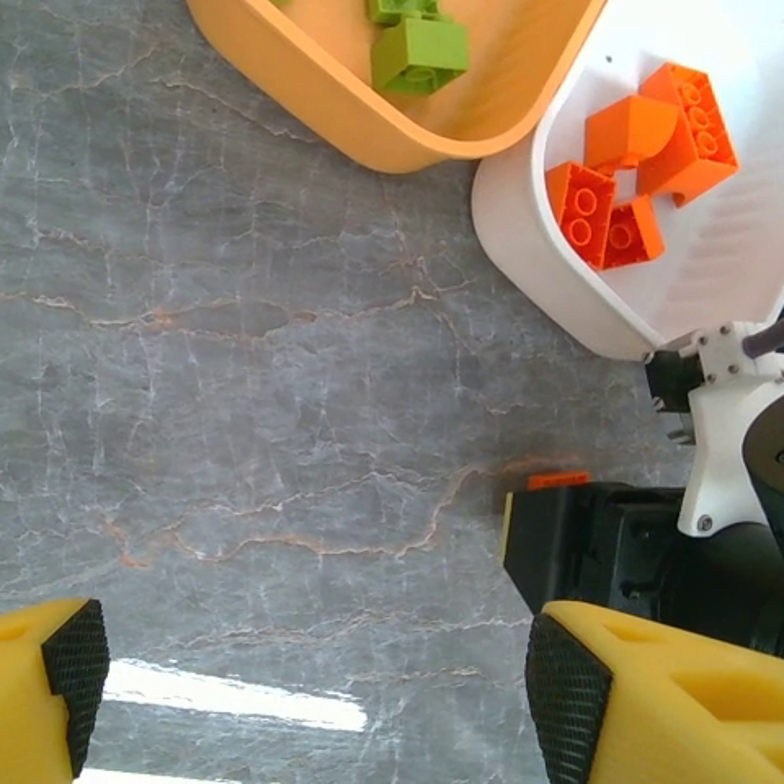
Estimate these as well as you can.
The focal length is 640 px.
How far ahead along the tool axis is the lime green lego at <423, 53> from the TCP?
~24.1 cm
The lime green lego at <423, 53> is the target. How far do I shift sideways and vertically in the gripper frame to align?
Right by 4.4 cm, up by 8.4 cm
